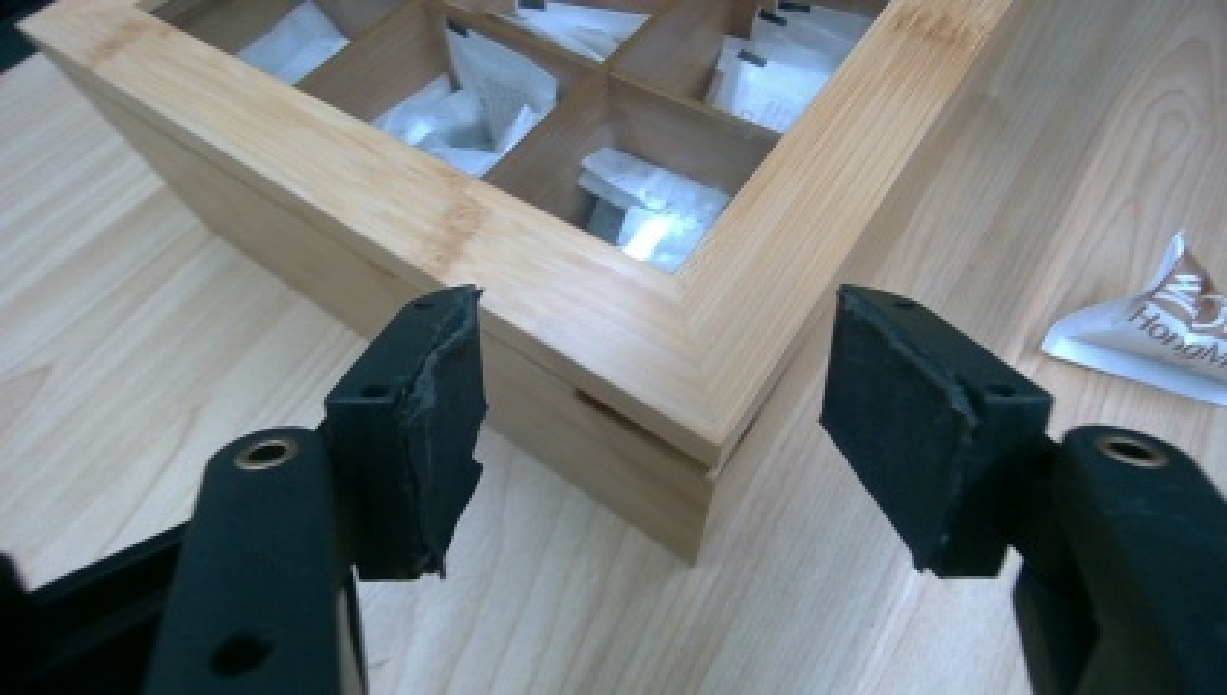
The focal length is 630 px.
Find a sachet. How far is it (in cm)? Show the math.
Pixel: (1144, 311)
Endpoints: (1131, 381), (1175, 233)
Size in the image = √((1175 - 1131)² + (381 - 233)²) = 154 px
Actual size ≈ 4.5 cm
Depth = focal length × actual size / size in the image = 630 × 4.5 / 154 = 18.4 cm
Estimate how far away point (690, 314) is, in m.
0.114
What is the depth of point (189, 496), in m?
0.194
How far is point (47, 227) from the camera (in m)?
0.257
